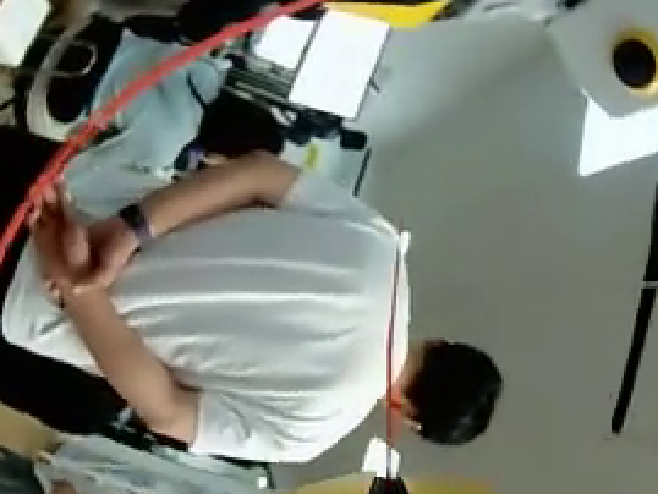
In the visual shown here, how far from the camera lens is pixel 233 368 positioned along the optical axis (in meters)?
0.744

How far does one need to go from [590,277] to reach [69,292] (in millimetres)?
2155

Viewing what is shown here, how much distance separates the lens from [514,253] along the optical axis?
2.871 m

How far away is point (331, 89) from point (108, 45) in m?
1.409

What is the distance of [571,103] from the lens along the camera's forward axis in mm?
2771

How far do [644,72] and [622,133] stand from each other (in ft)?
8.080

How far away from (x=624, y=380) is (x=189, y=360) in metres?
1.710

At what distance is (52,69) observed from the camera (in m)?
1.142

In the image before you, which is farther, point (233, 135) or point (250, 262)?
point (233, 135)

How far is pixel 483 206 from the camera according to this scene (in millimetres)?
3479

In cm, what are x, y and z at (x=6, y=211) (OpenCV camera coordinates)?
(-55.1, -6.0, 75.0)

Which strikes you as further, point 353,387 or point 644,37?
point 353,387

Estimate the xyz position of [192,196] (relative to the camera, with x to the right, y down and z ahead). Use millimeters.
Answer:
(-209, -76, 765)

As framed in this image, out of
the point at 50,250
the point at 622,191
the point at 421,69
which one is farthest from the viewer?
the point at 421,69

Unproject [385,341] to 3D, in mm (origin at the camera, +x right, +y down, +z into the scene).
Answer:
(88, 150, 809)

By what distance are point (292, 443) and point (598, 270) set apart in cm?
184.3

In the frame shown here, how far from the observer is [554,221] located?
2577 mm

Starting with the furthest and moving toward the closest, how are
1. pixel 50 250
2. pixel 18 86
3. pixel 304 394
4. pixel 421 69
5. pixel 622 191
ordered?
pixel 421 69
pixel 622 191
pixel 18 86
pixel 304 394
pixel 50 250

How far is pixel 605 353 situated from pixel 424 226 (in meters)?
2.628

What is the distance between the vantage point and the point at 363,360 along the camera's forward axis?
78.8 cm

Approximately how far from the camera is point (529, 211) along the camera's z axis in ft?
9.427

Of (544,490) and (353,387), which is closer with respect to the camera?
(353,387)

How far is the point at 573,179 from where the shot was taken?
99.53 inches
